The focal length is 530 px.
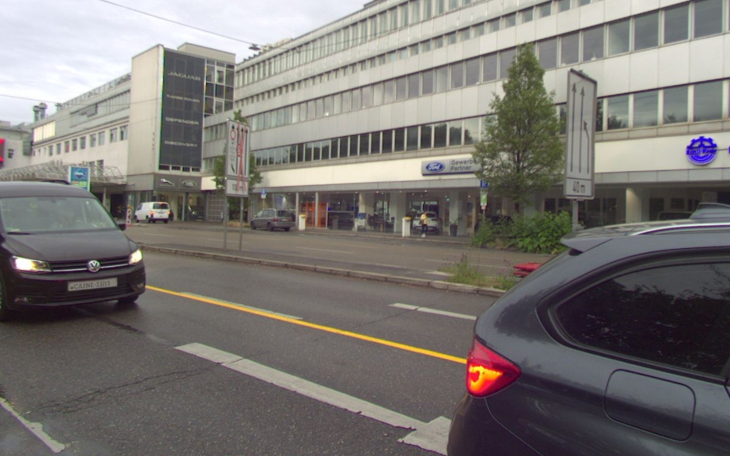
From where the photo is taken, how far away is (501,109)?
25.6 meters

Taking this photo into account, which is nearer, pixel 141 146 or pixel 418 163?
pixel 418 163

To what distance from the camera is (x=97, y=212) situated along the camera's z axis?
839 cm

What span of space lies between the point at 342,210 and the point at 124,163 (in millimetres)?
27999

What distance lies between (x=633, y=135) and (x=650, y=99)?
8.90 feet

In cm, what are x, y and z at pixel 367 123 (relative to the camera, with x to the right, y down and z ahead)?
(18, -744, 3844)

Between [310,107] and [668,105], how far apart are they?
2939cm

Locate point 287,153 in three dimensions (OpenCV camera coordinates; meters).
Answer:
(-7.34, -6.89, 50.32)

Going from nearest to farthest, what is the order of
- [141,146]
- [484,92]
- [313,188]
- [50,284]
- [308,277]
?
[50,284]
[308,277]
[484,92]
[313,188]
[141,146]

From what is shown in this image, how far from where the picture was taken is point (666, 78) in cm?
2293

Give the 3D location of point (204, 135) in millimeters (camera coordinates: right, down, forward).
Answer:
(-18752, -10485, 61649)

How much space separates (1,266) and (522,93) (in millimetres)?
22287

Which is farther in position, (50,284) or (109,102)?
(109,102)

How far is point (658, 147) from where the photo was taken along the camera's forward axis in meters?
23.2

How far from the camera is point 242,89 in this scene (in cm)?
6329

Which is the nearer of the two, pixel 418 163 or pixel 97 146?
pixel 418 163

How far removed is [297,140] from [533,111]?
25870 millimetres

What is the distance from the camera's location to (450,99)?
3247 cm

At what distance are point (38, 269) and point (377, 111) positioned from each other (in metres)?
32.5

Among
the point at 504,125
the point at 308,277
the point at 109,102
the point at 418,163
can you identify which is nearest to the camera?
the point at 308,277

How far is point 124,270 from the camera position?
7.23m

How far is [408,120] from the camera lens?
116ft

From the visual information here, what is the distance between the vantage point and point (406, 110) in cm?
3540
